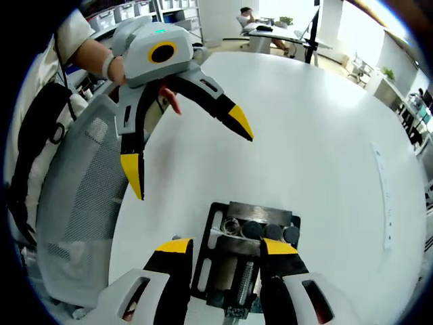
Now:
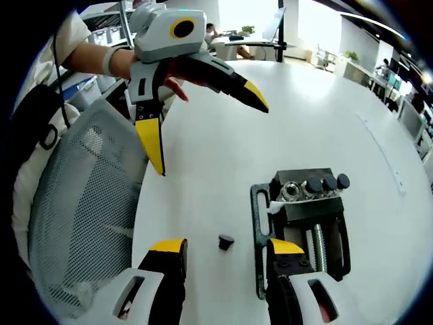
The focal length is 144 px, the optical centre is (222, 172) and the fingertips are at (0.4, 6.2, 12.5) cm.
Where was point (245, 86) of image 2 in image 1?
[230, 113]
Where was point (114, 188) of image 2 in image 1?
[113, 169]
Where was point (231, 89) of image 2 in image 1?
[217, 112]
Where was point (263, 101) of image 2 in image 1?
[247, 130]
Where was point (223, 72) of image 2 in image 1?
[210, 95]
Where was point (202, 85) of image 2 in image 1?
[193, 101]
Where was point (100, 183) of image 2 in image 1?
[101, 166]
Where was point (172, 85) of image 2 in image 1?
[167, 95]
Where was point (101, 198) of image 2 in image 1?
[101, 177]
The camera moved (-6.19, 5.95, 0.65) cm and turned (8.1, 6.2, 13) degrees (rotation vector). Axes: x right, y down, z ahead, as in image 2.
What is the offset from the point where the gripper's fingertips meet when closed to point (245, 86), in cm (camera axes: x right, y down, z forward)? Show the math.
Match in image 1: (230, 113)
Lens distortion: too large to triangulate
Depth by eye ≈ 15.7 cm
Right of the camera ≈ 2.9 cm
Down from the camera ≈ -10.9 cm
Offset = (right, down, depth) − fingertips = (2.9, -10.9, 15.7) − (0.4, 6.2, 12.5) = (2.5, -17.1, 3.2) cm
Would closing now pinch that exact spot? no
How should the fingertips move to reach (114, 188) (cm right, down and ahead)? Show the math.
Match in image 1: (113, 169)
Lens distortion: too large to triangulate
Depth by eye ≈ 21.0 cm
Right of the camera ≈ -20.2 cm
Down from the camera ≈ 3.0 cm
Offset = (right, down, depth) − fingertips = (-20.2, 3.0, 21.0) − (0.4, 6.2, 12.5) = (-20.6, -3.2, 8.5) cm
Would closing now pinch that exact spot? no
